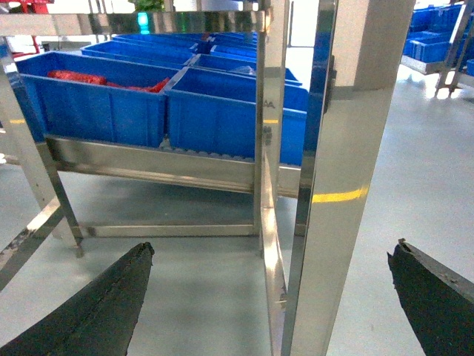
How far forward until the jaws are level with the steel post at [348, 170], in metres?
0.086 m.
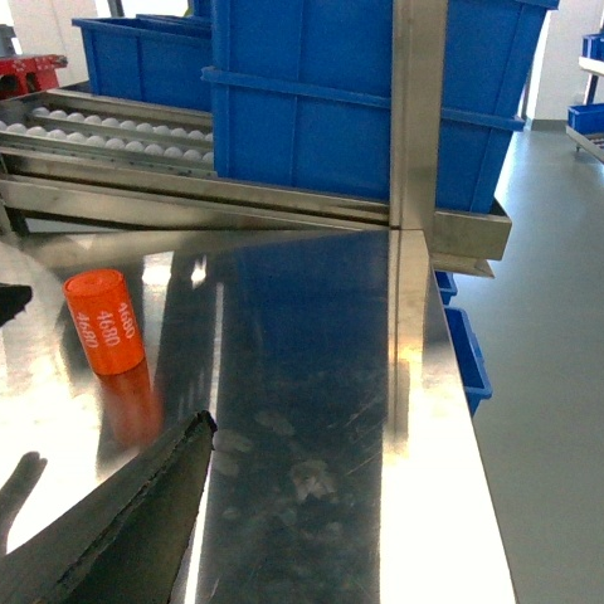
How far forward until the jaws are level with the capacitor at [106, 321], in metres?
0.280 m.
